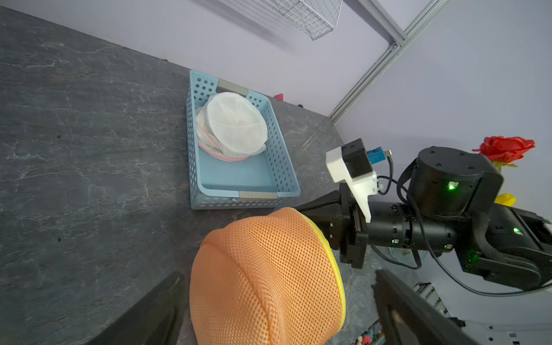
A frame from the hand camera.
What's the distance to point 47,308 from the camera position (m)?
0.211
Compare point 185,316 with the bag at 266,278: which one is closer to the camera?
bag at 266,278
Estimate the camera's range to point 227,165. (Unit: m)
0.446
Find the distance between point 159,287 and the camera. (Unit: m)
0.078
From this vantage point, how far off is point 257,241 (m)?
0.195
